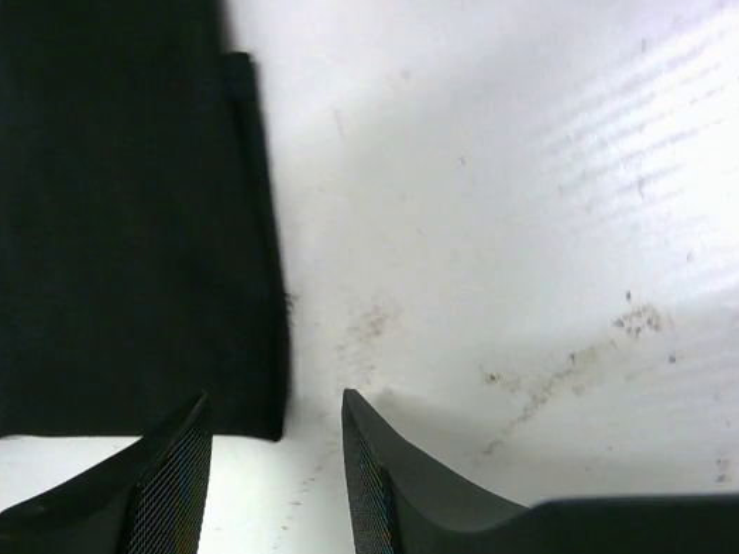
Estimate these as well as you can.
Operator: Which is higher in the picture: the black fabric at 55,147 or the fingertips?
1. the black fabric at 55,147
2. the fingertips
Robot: 1.
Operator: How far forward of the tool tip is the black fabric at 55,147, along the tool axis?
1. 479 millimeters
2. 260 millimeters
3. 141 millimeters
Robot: 3.
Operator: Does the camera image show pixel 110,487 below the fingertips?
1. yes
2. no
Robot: 1.
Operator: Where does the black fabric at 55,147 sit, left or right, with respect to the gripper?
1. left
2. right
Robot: 1.
